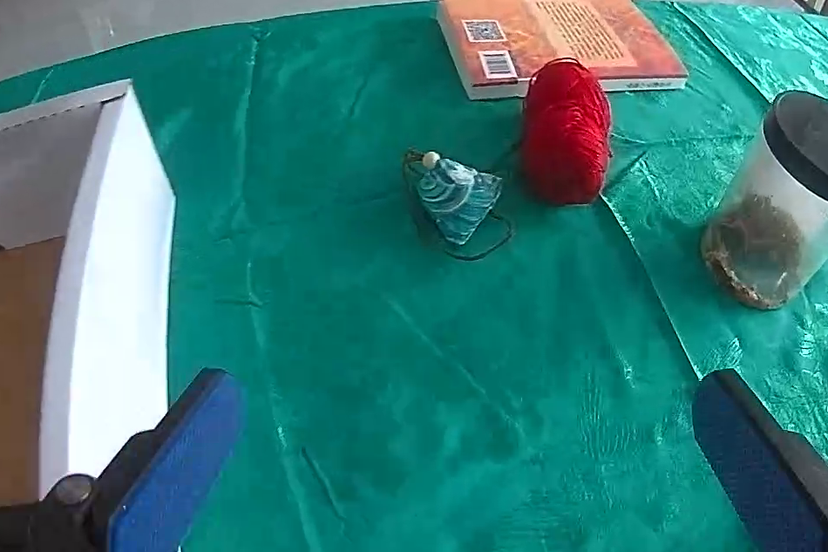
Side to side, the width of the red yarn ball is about 58 mm.
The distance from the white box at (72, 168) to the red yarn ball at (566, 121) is 316 mm.
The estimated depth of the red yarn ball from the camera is 334 mm.
